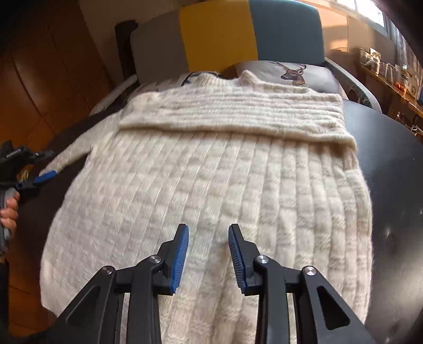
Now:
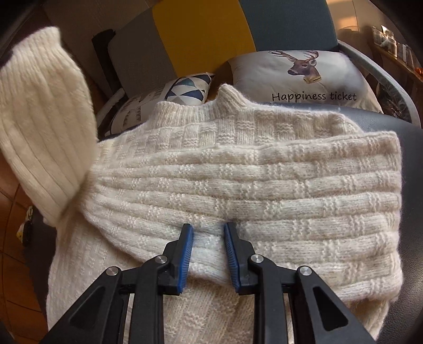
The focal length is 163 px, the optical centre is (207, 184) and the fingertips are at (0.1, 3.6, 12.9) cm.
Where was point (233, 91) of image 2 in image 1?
[251, 74]
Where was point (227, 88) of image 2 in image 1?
[247, 72]
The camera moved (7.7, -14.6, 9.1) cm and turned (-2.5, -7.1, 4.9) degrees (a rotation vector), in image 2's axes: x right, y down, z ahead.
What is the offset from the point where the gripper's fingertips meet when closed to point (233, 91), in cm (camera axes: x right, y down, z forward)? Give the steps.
Match in image 1: (251, 74)
Lens distortion: too large to triangulate
Estimated depth ≈ 17.1 cm
Right of the camera ≈ 3.1 cm
Down from the camera ≈ -11.1 cm
From the fingertips = (right, down, depth) − fingertips = (3.1, -11.1, 17.1) − (0.1, 3.6, 12.9) = (3.0, -14.7, 4.2) cm
Between the fingers? no
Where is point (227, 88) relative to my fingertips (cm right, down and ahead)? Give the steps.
Match in image 1: (247, 72)
Lens distortion: too large to triangulate
Estimated depth ≈ 17.4 cm
Right of the camera ≈ 2.4 cm
Down from the camera ≈ -11.8 cm
From the fingertips = (right, down, depth) − fingertips = (2.4, -11.8, 17.4) − (0.1, 3.6, 12.9) = (2.3, -15.4, 4.5) cm
Between the fingers? no
